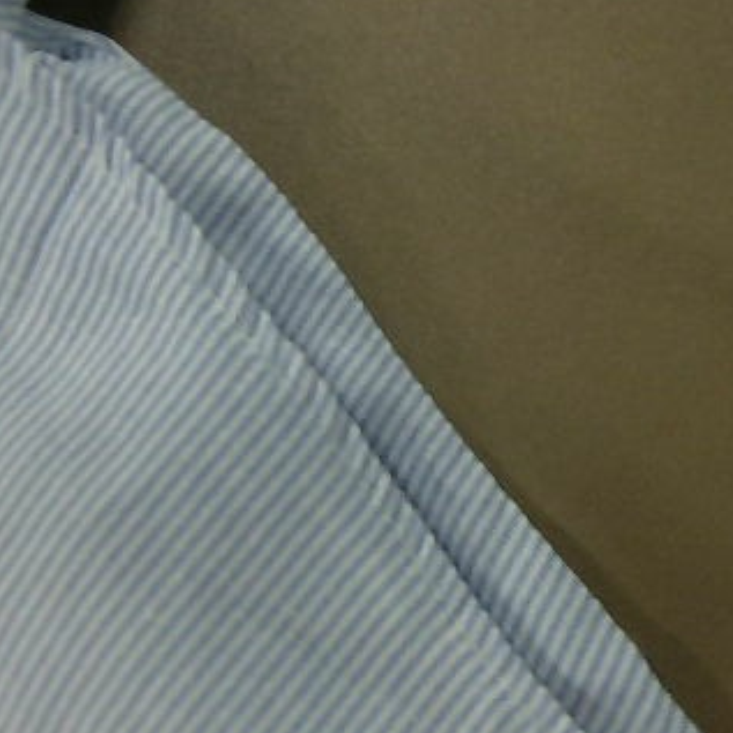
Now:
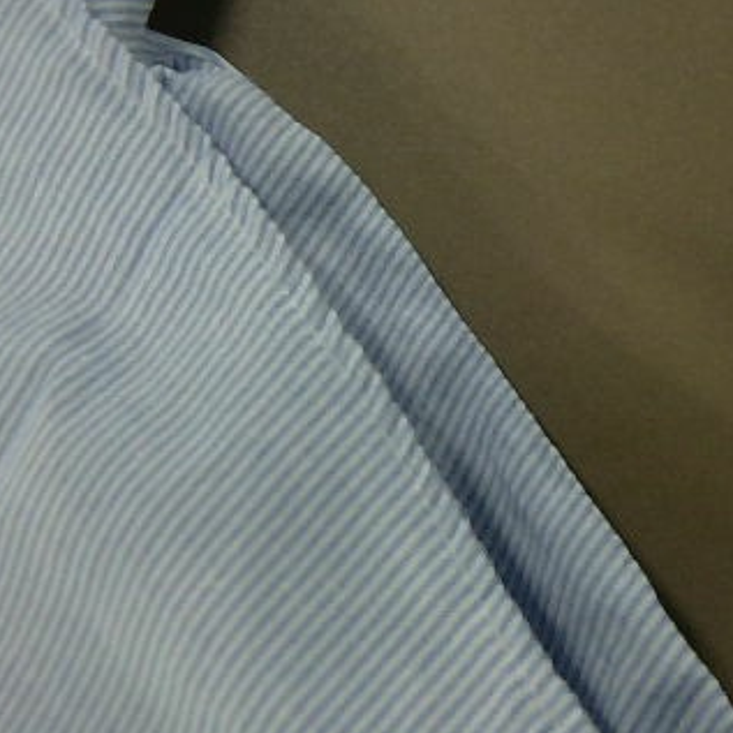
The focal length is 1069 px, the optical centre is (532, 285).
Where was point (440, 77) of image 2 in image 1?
[404, 65]
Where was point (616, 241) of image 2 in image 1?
[610, 255]
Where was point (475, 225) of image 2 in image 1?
[444, 236]
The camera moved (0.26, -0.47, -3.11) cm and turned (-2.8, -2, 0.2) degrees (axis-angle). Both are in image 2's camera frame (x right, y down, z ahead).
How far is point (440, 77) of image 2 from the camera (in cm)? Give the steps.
Same point in image 1: (404, 65)
Lens distortion: small
With the camera's turn undone = (404, 65) rotated by (2.8, 2, -0.2) degrees = (440, 11)
Shift in y = 11 - 77 = -66 px
Pixels from centre = 11 - 285 = -274 px
Depth = (focal length * move down - pixels from centre * move ahead) / shift = (1069 * (-0.47) - (-274) * (-3.11)) / (-66) = (-502.43 - 852.14) / (-66) = -1354.57 / (-66) = 20.5 cm
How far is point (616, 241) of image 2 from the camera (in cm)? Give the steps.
Same point in image 1: (610, 255)
Lens distortion: small
With the camera's turn undone = (610, 255) rotated by (2.8, 2, -0.2) degrees = (648, 202)
Shift in y = 202 - 241 = -39 px
Pixels from centre = 202 - 285 = -83 px
Depth = (focal length * move down - pixels from centre * move ahead) / shift = (1069 * (-0.47) - (-83) * (-3.11)) / (-39) = (-502.43 - 258.13) / (-39) = -760.56 / (-39) = 19.5 cm
